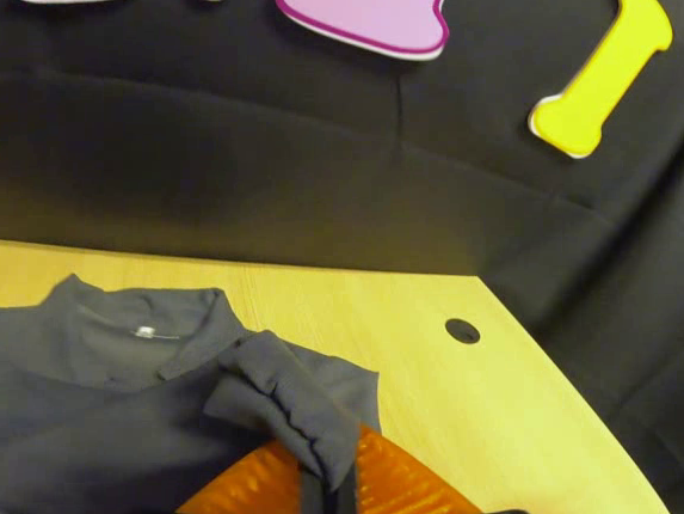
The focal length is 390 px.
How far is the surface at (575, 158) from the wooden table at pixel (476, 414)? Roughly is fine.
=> about 37cm
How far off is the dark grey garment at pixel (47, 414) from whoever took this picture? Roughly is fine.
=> about 21cm
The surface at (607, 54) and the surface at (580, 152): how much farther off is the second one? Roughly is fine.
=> about 12cm
